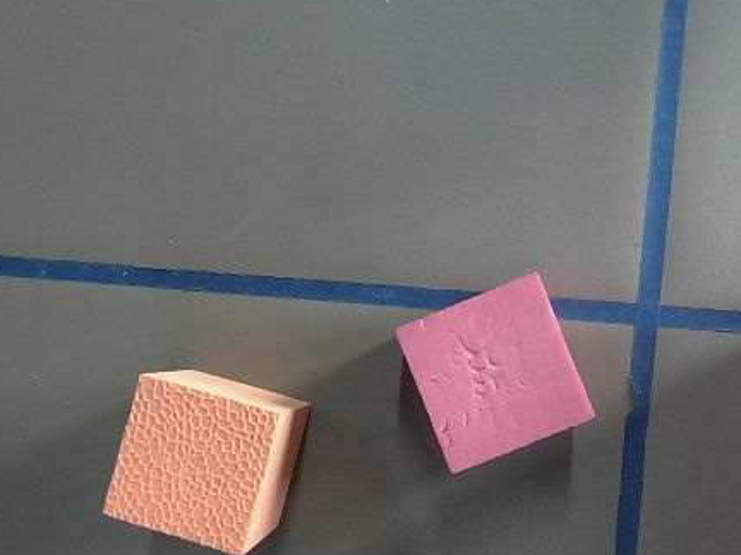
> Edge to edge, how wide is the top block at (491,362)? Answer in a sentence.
That'd be about 2.3 inches.
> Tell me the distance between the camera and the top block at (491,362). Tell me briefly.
Approximately 12.1 inches.
